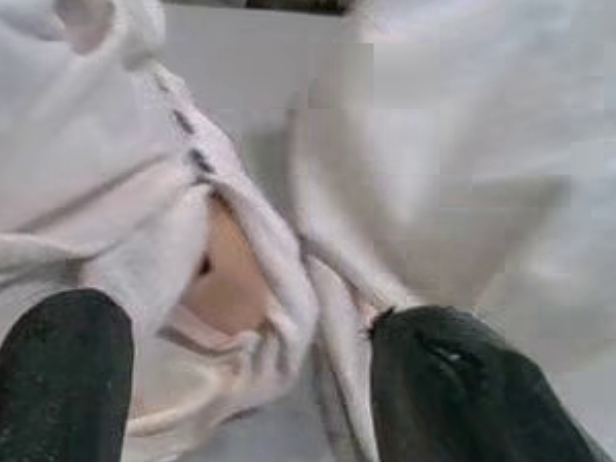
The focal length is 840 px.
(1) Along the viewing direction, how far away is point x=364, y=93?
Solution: Point x=364, y=93 sits about 37.8 cm away.
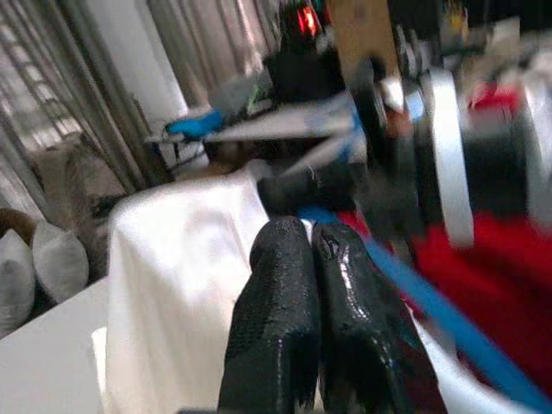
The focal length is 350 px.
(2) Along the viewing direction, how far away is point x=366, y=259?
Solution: Point x=366, y=259 sits about 7.2 cm away.
